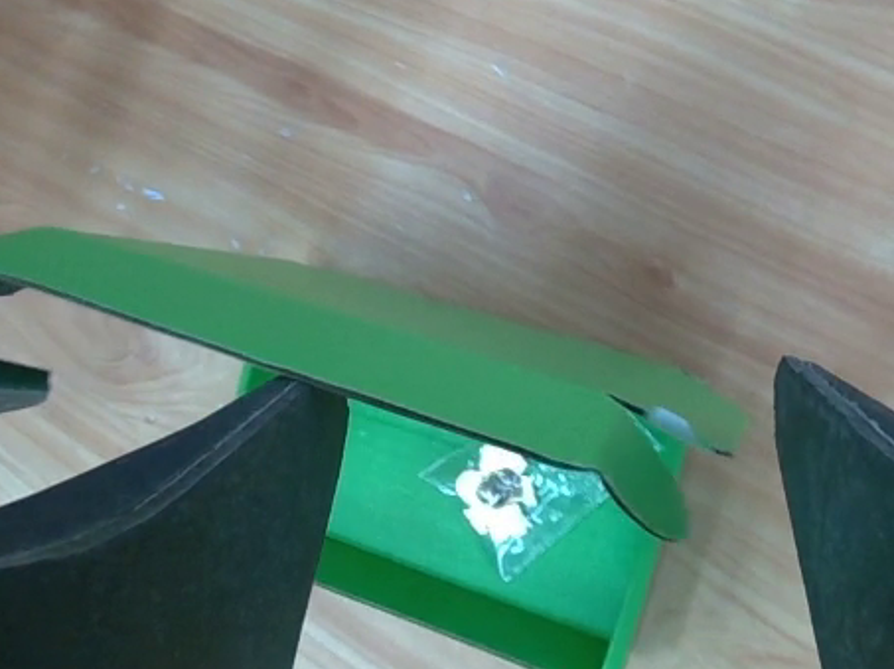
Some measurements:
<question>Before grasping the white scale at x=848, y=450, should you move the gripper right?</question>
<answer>White scale not visible.</answer>
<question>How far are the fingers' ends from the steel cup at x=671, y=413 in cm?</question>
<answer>Not in the image.</answer>
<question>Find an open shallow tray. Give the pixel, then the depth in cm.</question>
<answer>x=421, y=559, 25.0 centimetres</answer>
